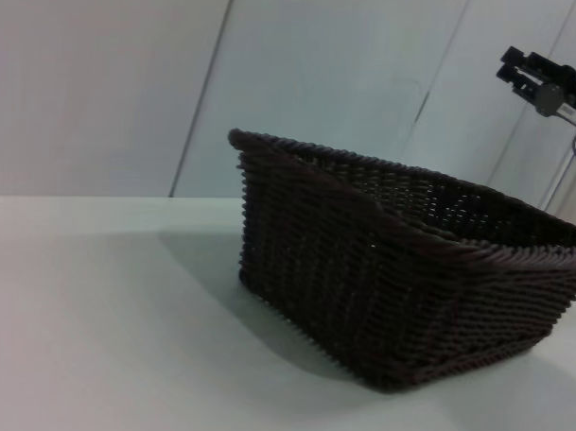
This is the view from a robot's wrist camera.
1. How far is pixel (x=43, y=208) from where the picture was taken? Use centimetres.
44.4
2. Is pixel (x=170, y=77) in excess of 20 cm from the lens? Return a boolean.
true
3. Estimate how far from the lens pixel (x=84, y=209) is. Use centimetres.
46.8
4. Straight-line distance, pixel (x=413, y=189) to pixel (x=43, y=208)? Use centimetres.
32.2
